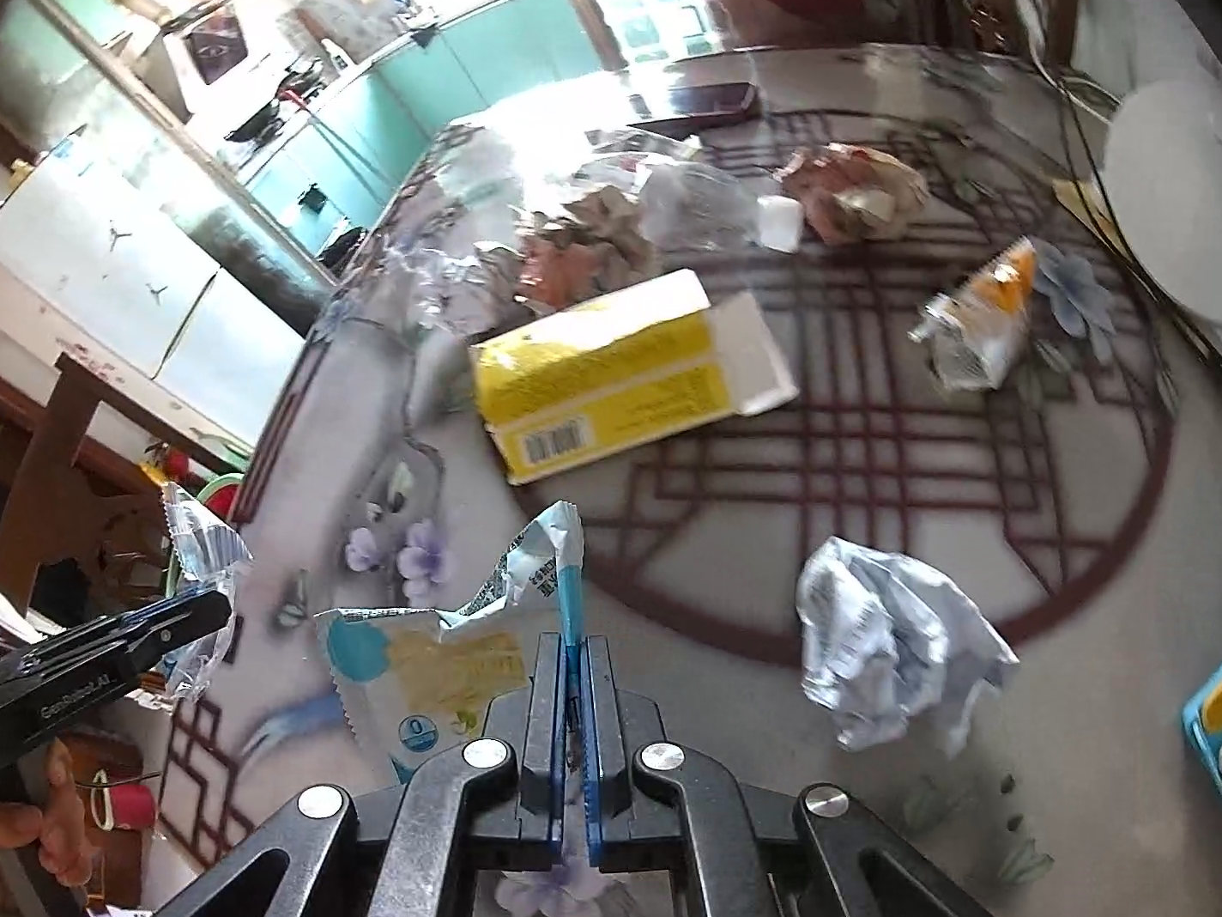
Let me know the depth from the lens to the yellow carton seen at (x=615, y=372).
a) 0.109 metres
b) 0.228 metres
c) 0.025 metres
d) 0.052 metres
b)
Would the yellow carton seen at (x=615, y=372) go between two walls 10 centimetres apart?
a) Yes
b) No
a)
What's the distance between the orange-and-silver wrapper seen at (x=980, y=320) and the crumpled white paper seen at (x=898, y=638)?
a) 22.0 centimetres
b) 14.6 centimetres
b)
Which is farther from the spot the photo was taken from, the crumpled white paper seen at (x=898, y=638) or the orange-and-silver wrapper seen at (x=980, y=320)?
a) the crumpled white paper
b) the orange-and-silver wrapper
b)
